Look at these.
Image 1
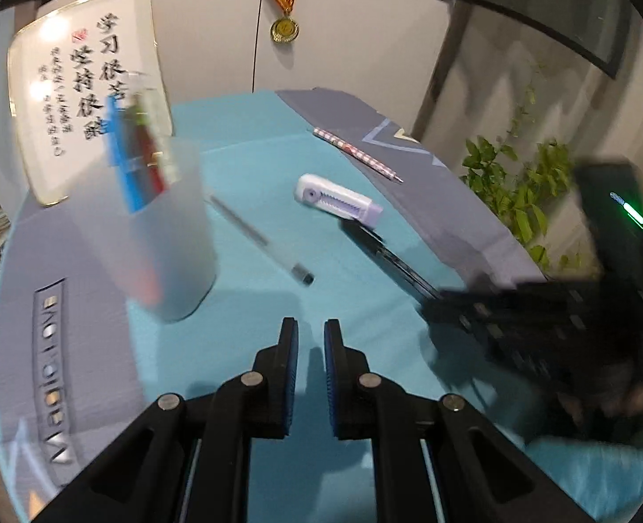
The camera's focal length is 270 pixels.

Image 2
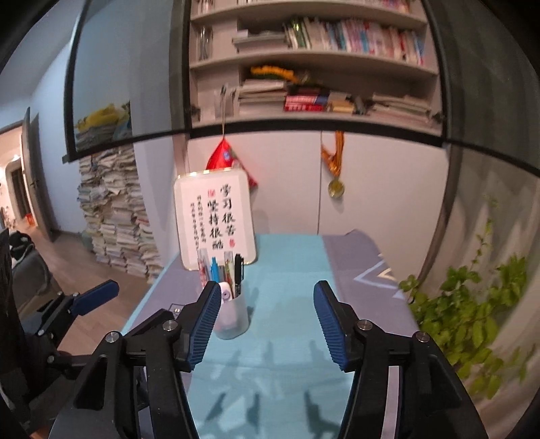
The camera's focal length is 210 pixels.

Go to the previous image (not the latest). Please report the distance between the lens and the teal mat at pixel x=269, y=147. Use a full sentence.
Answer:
Along the camera's viewing axis, the teal mat at pixel x=269, y=147 is 29.3 cm out.
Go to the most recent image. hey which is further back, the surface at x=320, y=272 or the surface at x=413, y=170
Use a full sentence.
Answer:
For the surface at x=320, y=272 versus the surface at x=413, y=170, the deeper object is the surface at x=413, y=170.
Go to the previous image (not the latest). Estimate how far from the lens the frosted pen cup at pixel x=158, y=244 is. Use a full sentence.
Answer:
The depth of the frosted pen cup at pixel x=158, y=244 is 10.7 cm.
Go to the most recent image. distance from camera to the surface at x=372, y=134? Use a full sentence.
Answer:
From the look of it, the surface at x=372, y=134 is 61.5 cm from the camera.
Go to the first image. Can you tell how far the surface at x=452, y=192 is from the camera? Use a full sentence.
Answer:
The surface at x=452, y=192 is at a depth of 30.9 cm.
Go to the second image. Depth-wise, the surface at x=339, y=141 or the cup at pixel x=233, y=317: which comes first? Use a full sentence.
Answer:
When the surface at x=339, y=141 and the cup at pixel x=233, y=317 are compared by distance to the camera, the closer is the cup at pixel x=233, y=317.
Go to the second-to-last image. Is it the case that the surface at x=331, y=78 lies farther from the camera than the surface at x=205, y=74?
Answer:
yes
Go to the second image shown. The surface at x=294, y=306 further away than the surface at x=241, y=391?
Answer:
yes
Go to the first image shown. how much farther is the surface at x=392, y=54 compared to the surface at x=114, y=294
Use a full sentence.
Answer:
The difference in camera distance, the surface at x=392, y=54 minus the surface at x=114, y=294, is 40.6 cm.
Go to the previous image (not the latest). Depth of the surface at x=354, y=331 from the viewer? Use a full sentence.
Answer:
Looking through the camera, the surface at x=354, y=331 is about 17.7 cm away.
